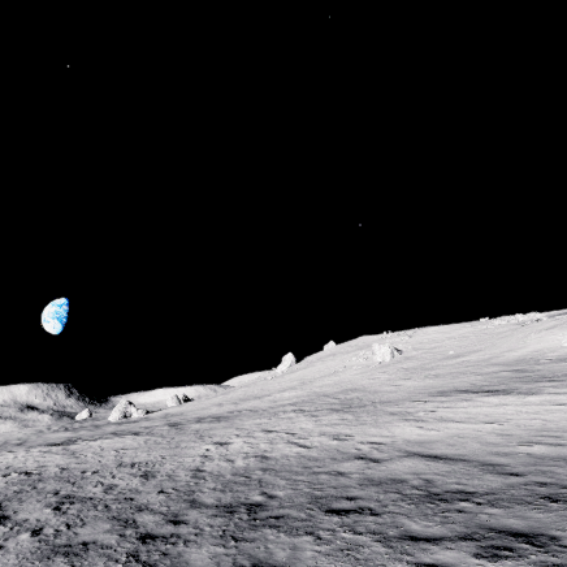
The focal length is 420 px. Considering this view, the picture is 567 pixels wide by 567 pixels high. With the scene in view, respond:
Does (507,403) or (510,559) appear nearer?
(510,559)

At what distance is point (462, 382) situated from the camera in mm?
29623

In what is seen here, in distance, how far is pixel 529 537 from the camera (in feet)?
22.2

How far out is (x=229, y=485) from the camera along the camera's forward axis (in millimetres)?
12391

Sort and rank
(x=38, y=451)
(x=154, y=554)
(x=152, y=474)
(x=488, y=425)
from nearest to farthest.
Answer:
(x=154, y=554)
(x=152, y=474)
(x=488, y=425)
(x=38, y=451)

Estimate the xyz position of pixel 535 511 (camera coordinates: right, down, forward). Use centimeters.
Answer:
(460, 429, 796)

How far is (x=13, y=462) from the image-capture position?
2435cm

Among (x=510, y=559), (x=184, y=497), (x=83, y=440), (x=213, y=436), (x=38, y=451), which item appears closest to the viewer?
(x=510, y=559)

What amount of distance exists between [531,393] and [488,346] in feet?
69.7

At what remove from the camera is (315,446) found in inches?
681

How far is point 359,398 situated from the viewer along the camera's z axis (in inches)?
1230

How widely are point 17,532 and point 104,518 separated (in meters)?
2.13

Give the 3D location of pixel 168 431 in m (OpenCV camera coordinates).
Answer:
(-9.04, 11.71, 30.85)

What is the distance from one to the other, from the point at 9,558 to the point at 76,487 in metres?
7.78

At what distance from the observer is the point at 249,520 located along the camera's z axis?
8.82m

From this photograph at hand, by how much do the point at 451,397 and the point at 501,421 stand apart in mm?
7826

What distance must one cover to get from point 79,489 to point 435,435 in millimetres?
13755

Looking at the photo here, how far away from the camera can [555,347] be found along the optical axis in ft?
114

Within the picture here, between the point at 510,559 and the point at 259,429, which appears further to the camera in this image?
the point at 259,429

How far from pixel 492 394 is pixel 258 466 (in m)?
15.5

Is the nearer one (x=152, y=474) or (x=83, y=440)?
(x=152, y=474)

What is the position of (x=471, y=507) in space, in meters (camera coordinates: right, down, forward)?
(3.71, 4.56, 8.47)

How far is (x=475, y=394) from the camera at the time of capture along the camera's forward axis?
2491 cm
